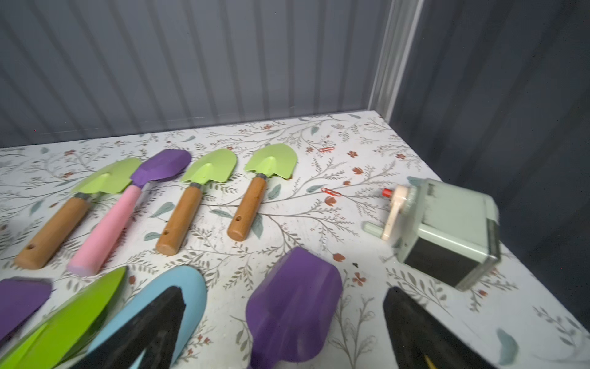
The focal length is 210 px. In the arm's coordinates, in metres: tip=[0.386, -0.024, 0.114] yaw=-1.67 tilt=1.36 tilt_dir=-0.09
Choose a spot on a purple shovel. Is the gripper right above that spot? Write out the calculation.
Purple shovel: at (293, 300)
Going straight down, the gripper lands at: (289, 353)
Error right in the picture ~ 0.004 m
Error up in the picture ~ 0.033 m
Picture right, in the arm's axes = (cos(yaw), sin(yaw)) = (cos(-1.67), sin(-1.67)) = (-0.099, -0.995)
Picture up, in the arm's axes = (-sin(yaw), cos(yaw)) = (0.995, -0.099)
Move = error right * picture right + error up * picture up = 0.004 * (-0.099, -0.995) + 0.033 * (0.995, -0.099) = (0.032, -0.007) m
New position = tip + move = (0.386, -0.024) + (0.032, -0.007) = (0.418, -0.031) m
Distance to move = sqrt(0.032**2 + (-0.007)**2) = 0.033 m
Lined up (within 0.02 m)? 0.033 >= 0.02, so no
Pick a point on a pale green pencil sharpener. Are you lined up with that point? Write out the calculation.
Pale green pencil sharpener: at (447, 244)
Going straight down, the gripper lands at: (289, 353)
Error right in the picture ~ 0.129 m
Error up in the picture ~ 0.060 m
Picture right, in the arm's axes = (cos(yaw), sin(yaw)) = (cos(-1.67), sin(-1.67)) = (-0.099, -0.995)
Picture up, in the arm's axes = (-sin(yaw), cos(yaw)) = (0.995, -0.099)
Move = error right * picture right + error up * picture up = 0.129 * (-0.099, -0.995) + 0.060 * (0.995, -0.099) = (0.047, -0.134) m
New position = tip + move = (0.386, -0.024) + (0.047, -0.134) = (0.433, -0.158) m
Distance to move = sqrt(0.047**2 + (-0.134)**2) = 0.142 m
Lined up (within 0.02 m)? 0.142 >= 0.02, so no
